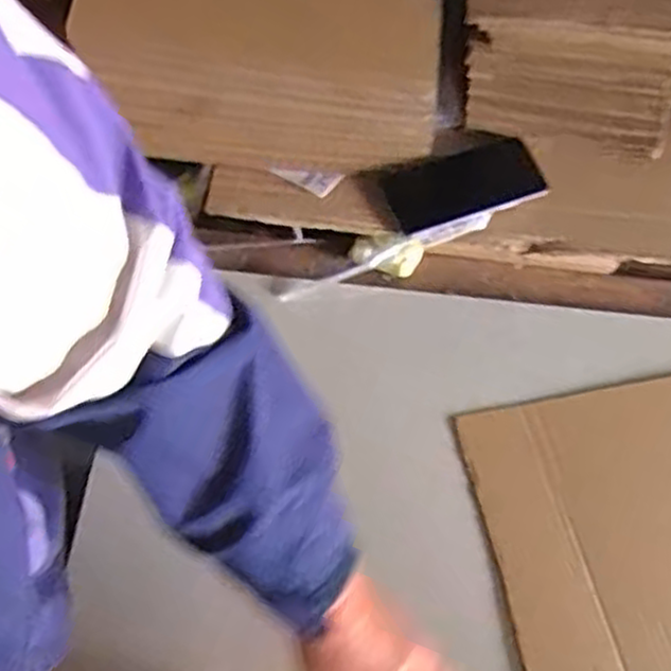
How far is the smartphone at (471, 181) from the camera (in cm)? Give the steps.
Opposite edges: (382, 211), (535, 159)
Actual span across the view ≈ 16.5 cm
Span in the image = √((535 - 382)² + (211 - 159)²) = 162 px
Focal length ≈ 810 px
Depth = focal length · actual span / span in the image = 810 · 16.5 / 162 = 82.5 cm
